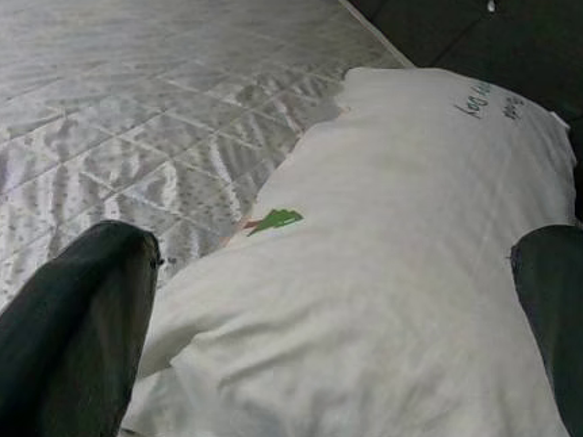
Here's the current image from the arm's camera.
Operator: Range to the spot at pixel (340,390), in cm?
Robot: About 37.2 cm
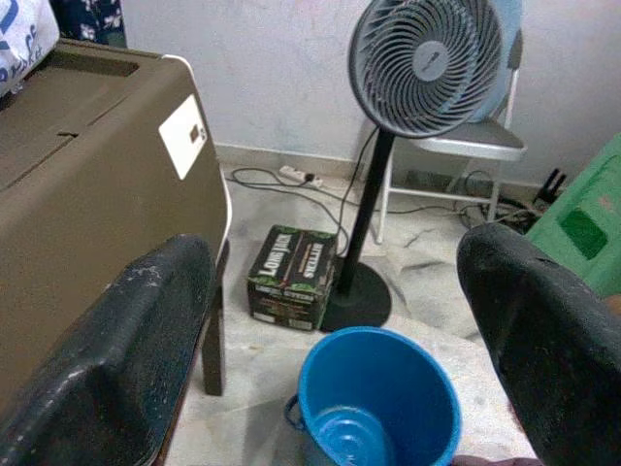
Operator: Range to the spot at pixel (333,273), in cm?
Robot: About 104.9 cm
